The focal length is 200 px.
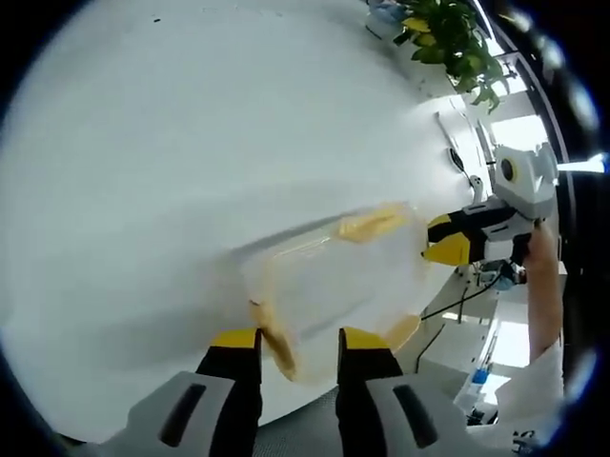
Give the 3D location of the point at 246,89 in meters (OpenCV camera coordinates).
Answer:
(-0.059, -0.157, 0.167)

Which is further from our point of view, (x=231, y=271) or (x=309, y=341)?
(x=309, y=341)

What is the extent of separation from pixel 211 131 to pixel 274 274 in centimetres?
14.5

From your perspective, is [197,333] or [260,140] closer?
[197,333]

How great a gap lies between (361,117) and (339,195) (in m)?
0.138

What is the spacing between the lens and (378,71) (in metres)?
0.292

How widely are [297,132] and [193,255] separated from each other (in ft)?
0.521

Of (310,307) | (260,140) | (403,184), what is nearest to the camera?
(260,140)

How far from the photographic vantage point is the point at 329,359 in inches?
8.19

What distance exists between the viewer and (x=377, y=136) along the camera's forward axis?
0.260 meters

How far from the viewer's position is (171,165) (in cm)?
13.6

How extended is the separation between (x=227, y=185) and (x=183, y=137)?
0.063 metres

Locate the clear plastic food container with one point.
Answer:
(338, 280)

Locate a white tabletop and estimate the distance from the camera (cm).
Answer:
(191, 143), 14.4 cm

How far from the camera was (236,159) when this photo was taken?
6.48 inches

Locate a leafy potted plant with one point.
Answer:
(454, 38)

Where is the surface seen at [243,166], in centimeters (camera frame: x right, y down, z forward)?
(-5.2, -6.3, 16.8)

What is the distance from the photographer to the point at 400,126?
0.300 m

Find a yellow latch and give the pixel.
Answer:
(276, 347)

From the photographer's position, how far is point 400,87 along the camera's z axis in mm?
329

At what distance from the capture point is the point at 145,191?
0.126 metres
